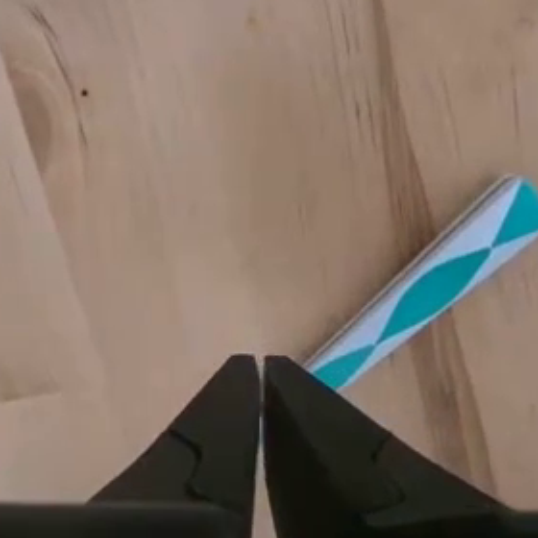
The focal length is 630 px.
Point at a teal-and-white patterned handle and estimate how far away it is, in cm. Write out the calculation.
Pixel: (427, 294)
Edge pixels: (411, 263), (446, 308)
Size in pixels = sqrt((446 - 411)^2 + (308 - 263)^2) = 57 px
Actual size: about 1.4 cm
Distance = focal length * actual size / size in pixels = 630 * 1.4 / 57 = 15.5 cm
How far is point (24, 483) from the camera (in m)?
0.188
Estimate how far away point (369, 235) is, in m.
0.158
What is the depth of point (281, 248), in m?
0.161
